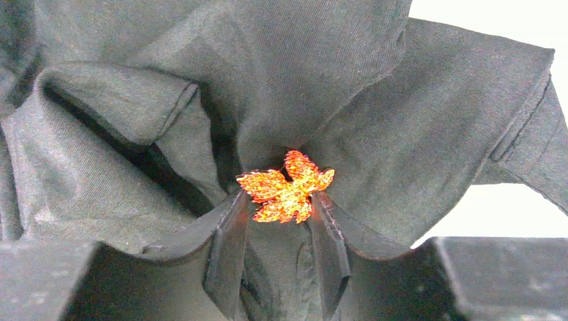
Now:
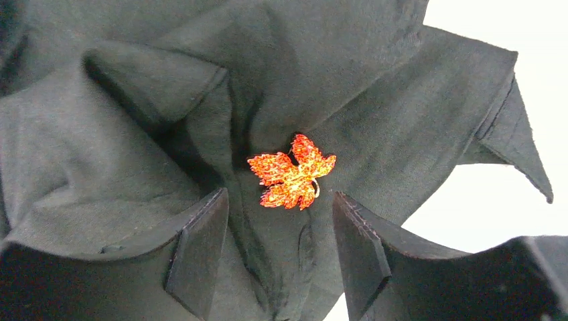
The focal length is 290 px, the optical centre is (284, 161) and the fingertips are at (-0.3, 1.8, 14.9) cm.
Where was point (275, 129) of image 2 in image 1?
[263, 144]
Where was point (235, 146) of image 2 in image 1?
[220, 163]
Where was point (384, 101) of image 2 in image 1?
[383, 113]
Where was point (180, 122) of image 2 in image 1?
[156, 139]
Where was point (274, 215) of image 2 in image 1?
[269, 230]
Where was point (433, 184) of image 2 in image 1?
[442, 208]
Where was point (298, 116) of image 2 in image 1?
[284, 132]
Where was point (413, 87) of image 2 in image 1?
[417, 96]
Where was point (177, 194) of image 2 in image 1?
[156, 213]
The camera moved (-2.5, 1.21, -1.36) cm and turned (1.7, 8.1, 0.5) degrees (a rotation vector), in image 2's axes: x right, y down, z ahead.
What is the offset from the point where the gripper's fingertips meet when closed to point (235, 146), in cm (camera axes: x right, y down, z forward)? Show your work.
In image 1: (220, 163)
Lens distortion: small
Corrected for the turn = (220, 163) rotated by (-1.7, -8.1, -0.5) degrees = (175, 173)
Shift in x = 175 - 235 = -60 px
Pixels from centre = 175 - 284 = -109 px
Depth = (focal length · move right - pixels from centre · move ahead) / shift = (290 · (-2.5) - (-109) · (-1.36)) / (-60) = (-725 - 148.24) / (-60) = -873.24 / (-60) = 14.6 cm
Right of the camera = (x - centre x) · depth / focal length = (235 - 284) · 14.6 / 290 = -2.5 cm
Down from the camera = (y - centre y) · depth / focal length = (146 - 161) · 14.6 / 290 = -0.8 cm
From the fingertips = (right, down, depth) - fingertips = (-2.5, -0.8, 14.6) - (-0.3, 1.8, 14.9) = (-2.2, -2.6, -0.3) cm
Is that point where the fingertips would close? no
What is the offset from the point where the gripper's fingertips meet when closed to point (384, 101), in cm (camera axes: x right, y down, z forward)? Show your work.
In image 1: (383, 113)
Lens distortion: small
Corrected for the turn = (383, 113) rotated by (-1.7, -8.1, -0.5) degrees = (338, 123)
Shift in x = 338 - 384 = -46 px
Pixels from centre = 338 - 284 = 54 px
Depth = (focal length · move right - pixels from centre · move ahead) / shift = (290 · (-2.5) - 54 · (-1.36)) / (-46) = (-725 - (-73.44)) / (-46) = -651.56 / (-46) = 14.2 cm
Right of the camera = (x - centre x) · depth / focal length = (384 - 284) · 14.2 / 290 = 4.9 cm
Down from the camera = (y - centre y) · depth / focal length = (101 - 161) · 14.2 / 290 = -2.9 cm
From the fingertips = (right, down, depth) - fingertips = (4.9, -2.9, 14.2) - (-0.3, 1.8, 14.9) = (5.2, -4.7, -0.7) cm
Is that point where the fingertips would close? no
